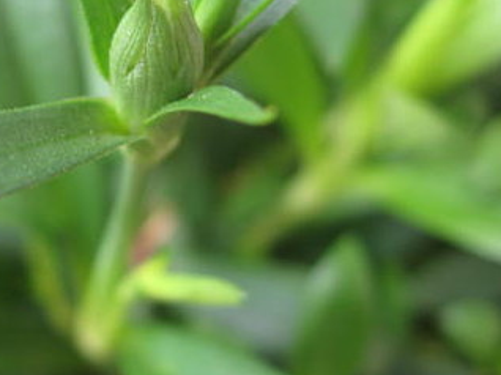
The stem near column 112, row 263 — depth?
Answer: 15.5 centimeters.
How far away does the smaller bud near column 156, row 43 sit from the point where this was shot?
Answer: Looks like 11.2 centimeters.
